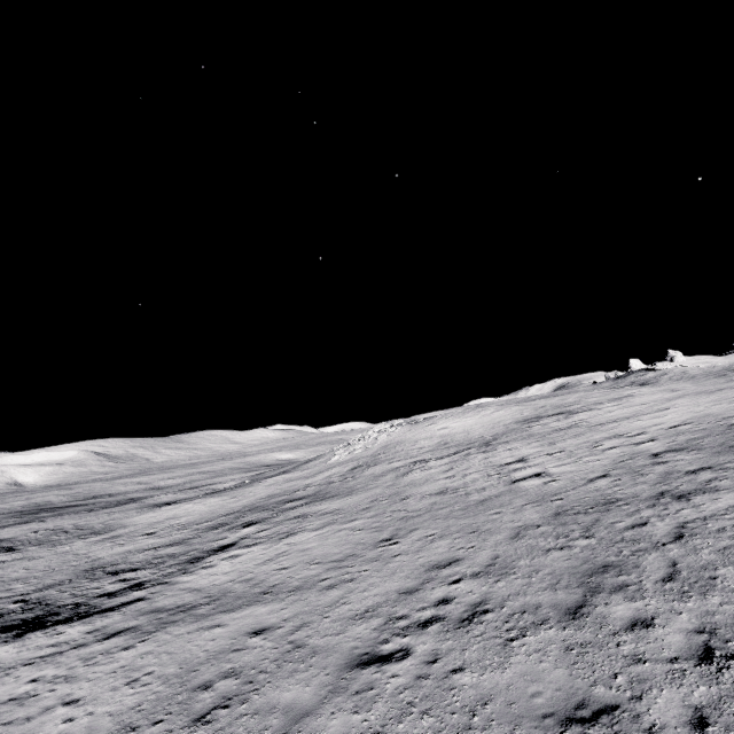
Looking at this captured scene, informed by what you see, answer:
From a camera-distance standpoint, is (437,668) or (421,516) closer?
(437,668)

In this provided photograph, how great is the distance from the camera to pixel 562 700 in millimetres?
5797

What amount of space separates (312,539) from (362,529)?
7.92ft

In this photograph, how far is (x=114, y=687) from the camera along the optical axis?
903 cm

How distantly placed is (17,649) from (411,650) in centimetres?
1364

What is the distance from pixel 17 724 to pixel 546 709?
11.5 m

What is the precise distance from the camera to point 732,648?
592cm

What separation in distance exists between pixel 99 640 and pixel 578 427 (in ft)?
84.7

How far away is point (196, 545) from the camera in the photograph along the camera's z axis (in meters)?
20.5

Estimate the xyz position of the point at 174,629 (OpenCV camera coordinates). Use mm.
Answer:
(-5909, 8061, 11289)

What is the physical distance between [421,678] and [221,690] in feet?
14.7

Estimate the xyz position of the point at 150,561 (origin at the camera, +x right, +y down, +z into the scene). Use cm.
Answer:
(-1149, 1033, 1950)

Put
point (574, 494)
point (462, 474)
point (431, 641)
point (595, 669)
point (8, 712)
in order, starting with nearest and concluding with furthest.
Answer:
1. point (595, 669)
2. point (431, 641)
3. point (8, 712)
4. point (574, 494)
5. point (462, 474)

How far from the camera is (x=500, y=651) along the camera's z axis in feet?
23.5

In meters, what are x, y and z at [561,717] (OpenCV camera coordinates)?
(2.92, 5.27, 5.52)

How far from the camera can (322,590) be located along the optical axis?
38.1ft

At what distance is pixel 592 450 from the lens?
59.6ft

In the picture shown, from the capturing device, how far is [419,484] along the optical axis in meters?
20.7

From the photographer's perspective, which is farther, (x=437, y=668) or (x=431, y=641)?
(x=431, y=641)

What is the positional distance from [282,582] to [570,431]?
755 inches

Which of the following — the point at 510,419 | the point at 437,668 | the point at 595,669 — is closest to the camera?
the point at 595,669

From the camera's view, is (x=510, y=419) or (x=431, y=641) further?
(x=510, y=419)

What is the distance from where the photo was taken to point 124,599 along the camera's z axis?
48.7 feet
